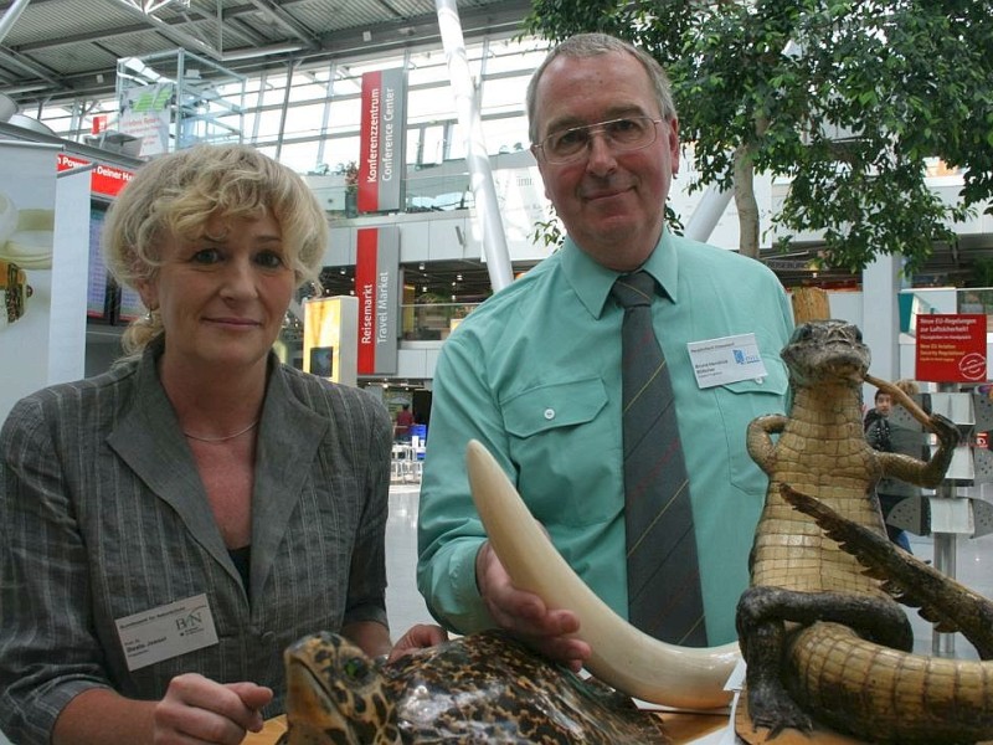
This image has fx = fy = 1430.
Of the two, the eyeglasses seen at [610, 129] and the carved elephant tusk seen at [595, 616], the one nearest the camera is the carved elephant tusk.
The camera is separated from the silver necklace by 5.2 feet.
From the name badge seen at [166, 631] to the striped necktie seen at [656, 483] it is 1.7 feet.
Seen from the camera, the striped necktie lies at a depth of 4.9 feet.
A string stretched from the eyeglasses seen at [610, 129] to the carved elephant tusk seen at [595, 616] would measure 1.8 feet.
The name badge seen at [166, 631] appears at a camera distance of 4.8 feet.
